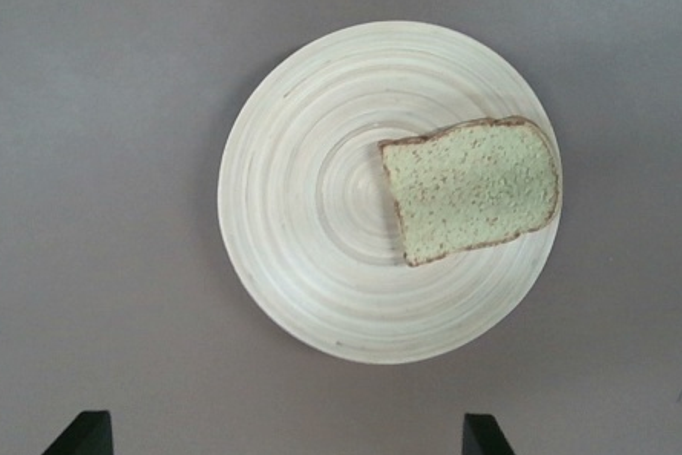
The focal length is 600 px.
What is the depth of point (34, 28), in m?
0.509
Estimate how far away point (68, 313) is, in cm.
56.8
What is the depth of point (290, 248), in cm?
54.5
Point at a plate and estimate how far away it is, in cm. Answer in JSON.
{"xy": [311, 236], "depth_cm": 54.8}
